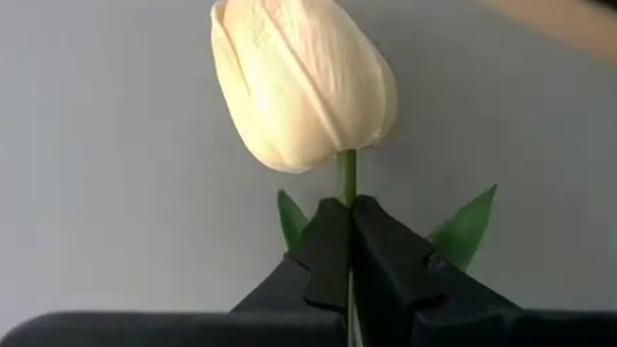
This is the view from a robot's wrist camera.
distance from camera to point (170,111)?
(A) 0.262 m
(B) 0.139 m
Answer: B
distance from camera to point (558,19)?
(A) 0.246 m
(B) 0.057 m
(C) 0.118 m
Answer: C
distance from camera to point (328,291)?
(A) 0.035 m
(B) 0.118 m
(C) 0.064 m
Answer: C
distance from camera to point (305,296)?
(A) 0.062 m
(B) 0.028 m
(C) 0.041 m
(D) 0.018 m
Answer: A
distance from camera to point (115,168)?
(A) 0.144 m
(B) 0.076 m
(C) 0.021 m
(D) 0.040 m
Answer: A
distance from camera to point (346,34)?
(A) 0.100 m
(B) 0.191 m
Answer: A
